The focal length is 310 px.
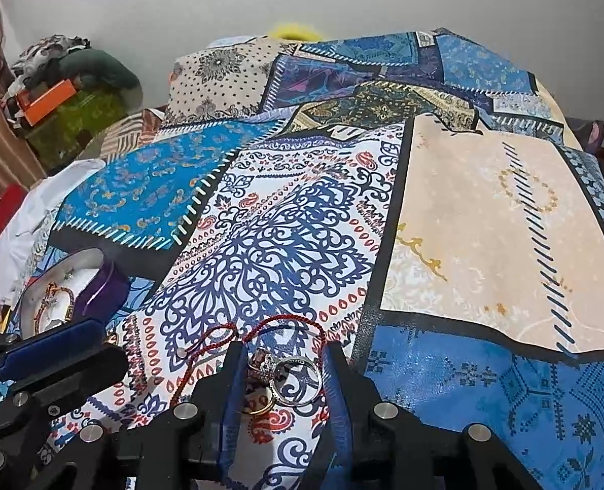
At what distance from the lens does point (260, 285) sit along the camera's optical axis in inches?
5.75

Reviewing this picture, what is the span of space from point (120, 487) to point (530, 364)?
15.5 cm

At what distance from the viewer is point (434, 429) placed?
0.225ft

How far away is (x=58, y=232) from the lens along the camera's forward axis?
280 mm

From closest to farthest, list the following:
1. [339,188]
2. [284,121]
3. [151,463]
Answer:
1. [151,463]
2. [339,188]
3. [284,121]

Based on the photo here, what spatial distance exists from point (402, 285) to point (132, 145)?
1.044 m

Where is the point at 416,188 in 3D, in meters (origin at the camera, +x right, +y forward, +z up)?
(0.071, 0.182, 0.036)

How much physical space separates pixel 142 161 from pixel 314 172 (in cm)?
23.8

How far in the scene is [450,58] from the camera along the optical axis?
1.698ft

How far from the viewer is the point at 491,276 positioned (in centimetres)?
13.7

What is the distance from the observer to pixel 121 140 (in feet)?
2.997

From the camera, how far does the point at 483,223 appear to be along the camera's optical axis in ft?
0.557

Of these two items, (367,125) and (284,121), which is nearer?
(367,125)

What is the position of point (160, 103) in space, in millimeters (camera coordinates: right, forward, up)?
(-780, 1524, 828)

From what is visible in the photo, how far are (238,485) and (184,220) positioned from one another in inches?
8.59

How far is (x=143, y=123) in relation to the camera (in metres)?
0.915

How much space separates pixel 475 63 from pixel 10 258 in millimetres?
1158

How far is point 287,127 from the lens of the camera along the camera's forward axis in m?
0.381

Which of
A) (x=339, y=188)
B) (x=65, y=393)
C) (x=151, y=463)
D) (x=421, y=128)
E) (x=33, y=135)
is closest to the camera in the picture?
(x=151, y=463)

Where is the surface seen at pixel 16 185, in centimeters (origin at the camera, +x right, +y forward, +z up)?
(-110.8, 83.4, 27.6)

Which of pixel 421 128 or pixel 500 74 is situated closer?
pixel 421 128

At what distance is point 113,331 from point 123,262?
10.7cm

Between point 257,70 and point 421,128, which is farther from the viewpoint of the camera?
point 257,70
